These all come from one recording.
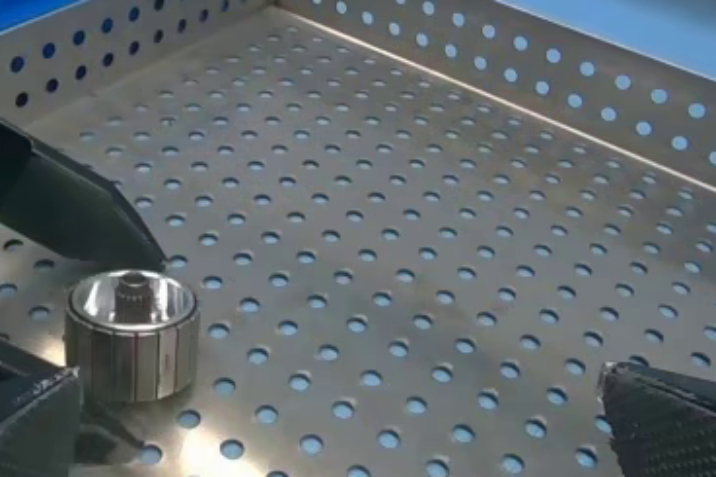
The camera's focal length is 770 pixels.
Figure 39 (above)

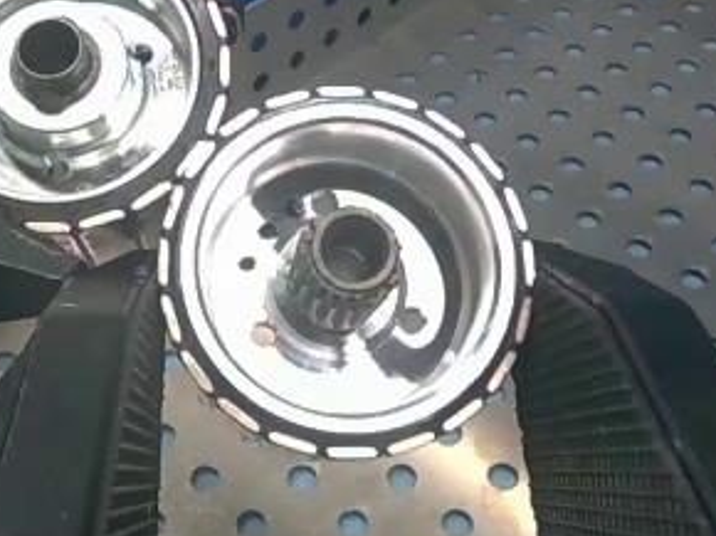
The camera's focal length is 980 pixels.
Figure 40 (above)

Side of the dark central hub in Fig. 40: left.
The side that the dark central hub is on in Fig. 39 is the left.
